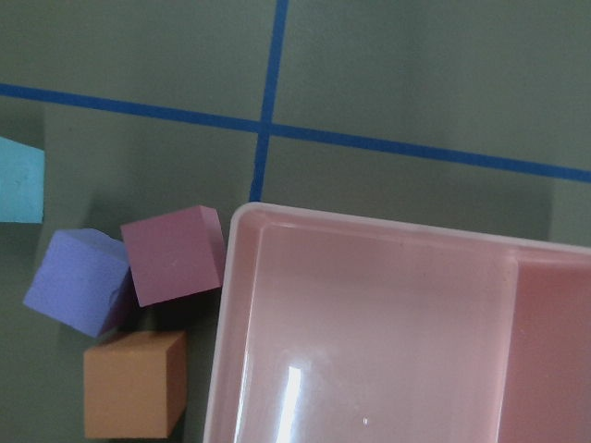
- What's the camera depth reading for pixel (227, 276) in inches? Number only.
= 10.5
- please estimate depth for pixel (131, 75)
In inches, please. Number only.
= 14.5
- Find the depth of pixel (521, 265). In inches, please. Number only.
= 14.3
